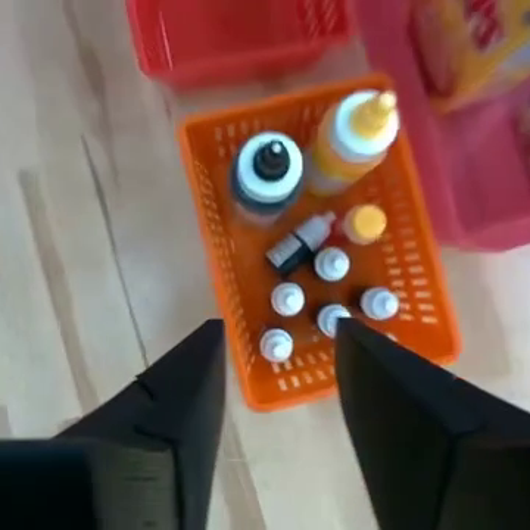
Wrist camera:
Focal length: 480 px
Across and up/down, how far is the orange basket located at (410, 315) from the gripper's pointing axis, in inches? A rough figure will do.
The gripper should go 3 in right and 3 in down.

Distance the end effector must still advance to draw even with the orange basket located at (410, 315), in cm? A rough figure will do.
About 15 cm, forward only.

